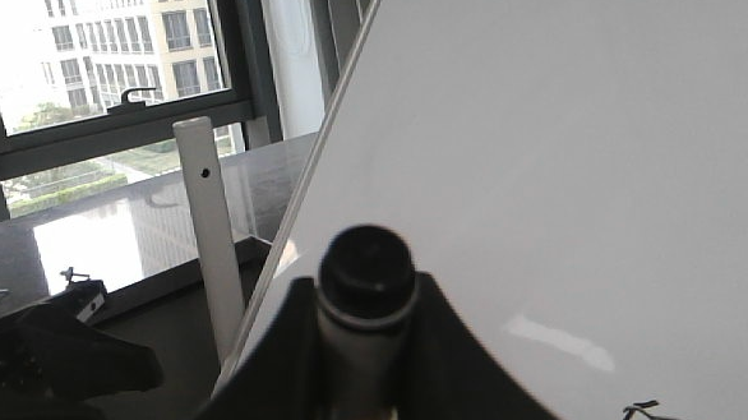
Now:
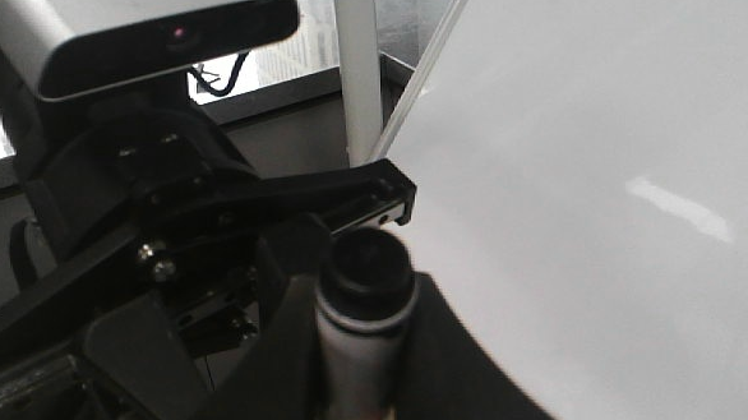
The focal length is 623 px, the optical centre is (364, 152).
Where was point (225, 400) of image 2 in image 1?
on the gripper
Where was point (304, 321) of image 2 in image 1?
on the gripper
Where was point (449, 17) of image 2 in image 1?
[292, 207]
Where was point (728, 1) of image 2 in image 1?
[475, 187]
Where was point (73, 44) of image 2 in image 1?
moved
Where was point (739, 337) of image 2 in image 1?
out of view
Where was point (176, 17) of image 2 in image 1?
moved
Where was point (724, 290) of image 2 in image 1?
hidden
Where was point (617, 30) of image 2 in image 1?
[410, 211]
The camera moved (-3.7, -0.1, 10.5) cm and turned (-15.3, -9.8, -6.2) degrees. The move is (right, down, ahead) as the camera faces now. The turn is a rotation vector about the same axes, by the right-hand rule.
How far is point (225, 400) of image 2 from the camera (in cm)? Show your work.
In image 1: it moves with the camera, so can't triangulate
Depth ≈ 7.5 cm
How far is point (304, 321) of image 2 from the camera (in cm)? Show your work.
In image 1: it moves with the camera, so can't triangulate
Depth ≈ 9.4 cm
